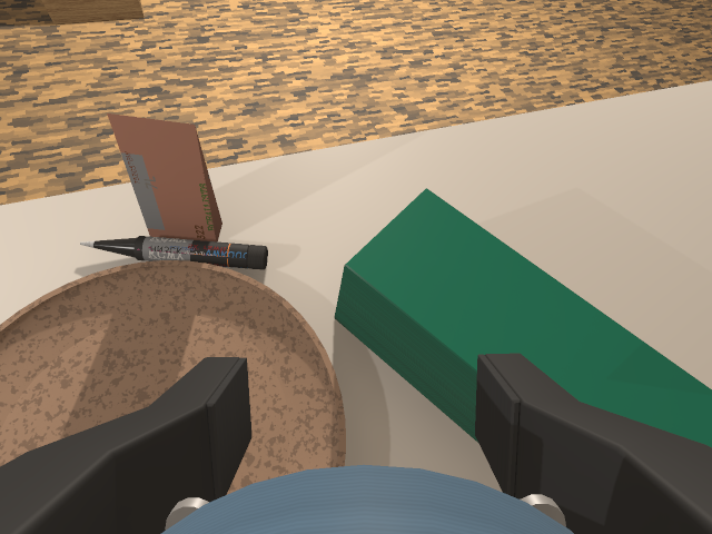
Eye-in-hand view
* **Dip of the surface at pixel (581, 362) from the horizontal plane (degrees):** 0
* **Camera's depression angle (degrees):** 60
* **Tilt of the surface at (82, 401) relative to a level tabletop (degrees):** 0
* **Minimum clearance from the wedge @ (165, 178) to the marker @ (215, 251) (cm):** 0.6
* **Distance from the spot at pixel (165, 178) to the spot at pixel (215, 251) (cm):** 5.7
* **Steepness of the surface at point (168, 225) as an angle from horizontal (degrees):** 78
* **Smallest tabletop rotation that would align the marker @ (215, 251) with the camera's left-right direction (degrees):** 1
